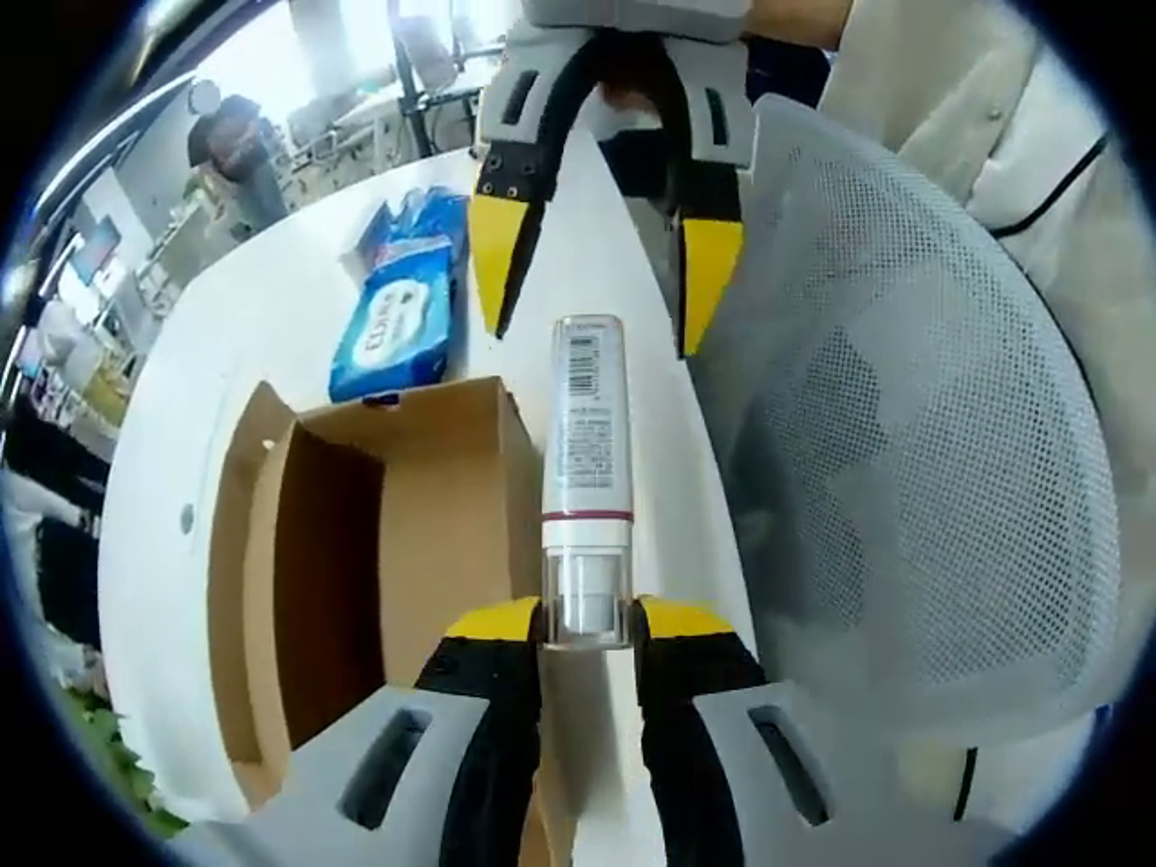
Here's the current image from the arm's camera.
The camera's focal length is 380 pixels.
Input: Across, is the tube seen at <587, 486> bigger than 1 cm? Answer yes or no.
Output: Yes
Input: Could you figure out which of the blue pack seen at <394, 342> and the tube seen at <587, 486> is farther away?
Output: The blue pack is further.
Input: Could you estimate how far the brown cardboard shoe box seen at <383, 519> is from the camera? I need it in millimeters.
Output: Its depth is about 257 mm.
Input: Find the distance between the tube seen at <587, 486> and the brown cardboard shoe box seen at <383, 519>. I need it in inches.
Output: Approximately 8.6 in.
